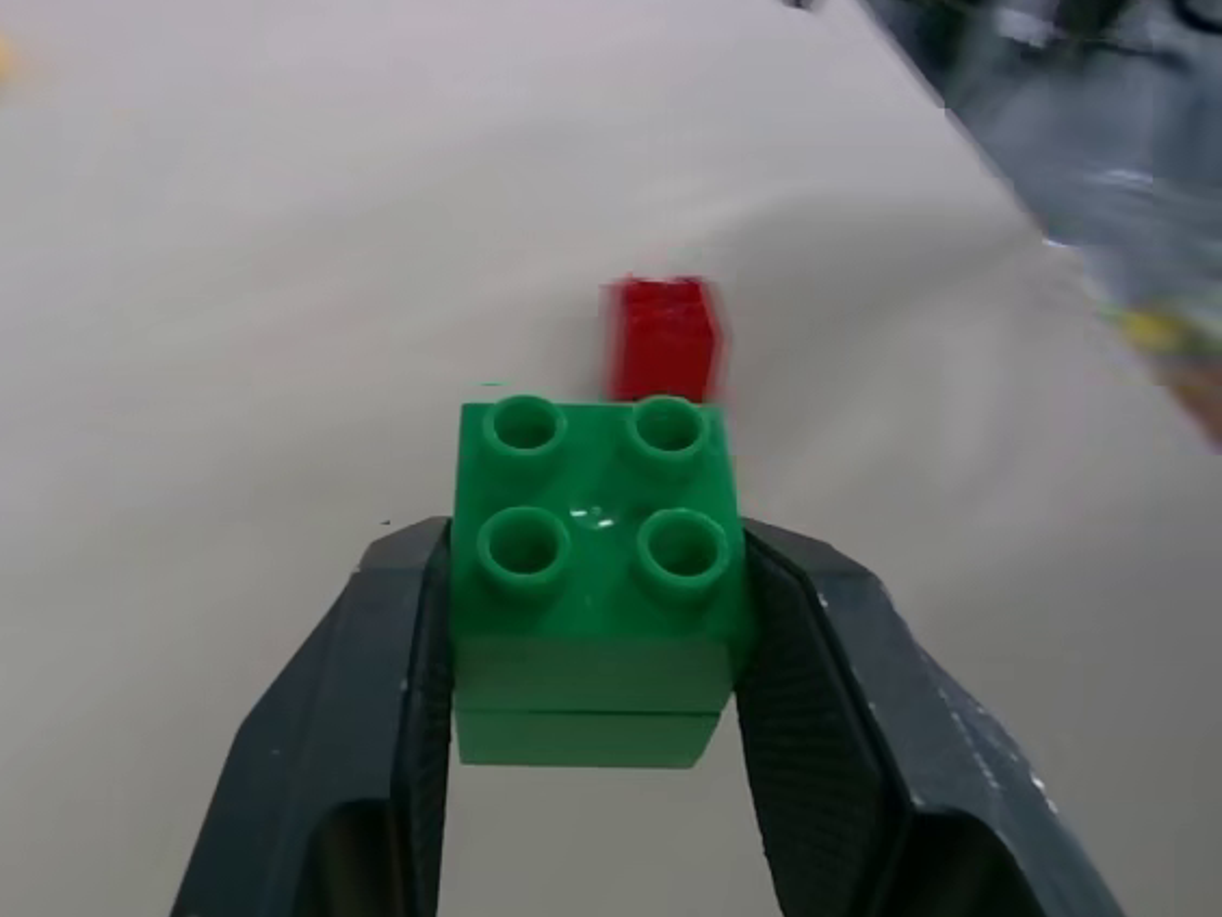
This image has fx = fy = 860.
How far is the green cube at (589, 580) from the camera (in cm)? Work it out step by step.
True size: about 3.0 cm
Edges: (451, 579), (739, 583)
Size in the image = sqrt((739 - 451)^2 + (583 - 579)^2) = 288 px
Depth = focal length * true size / size in the image = 860 * 3.0 / 288 = 9.0 cm
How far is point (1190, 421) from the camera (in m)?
0.27
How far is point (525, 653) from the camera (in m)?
0.09
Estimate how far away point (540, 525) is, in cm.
8.9
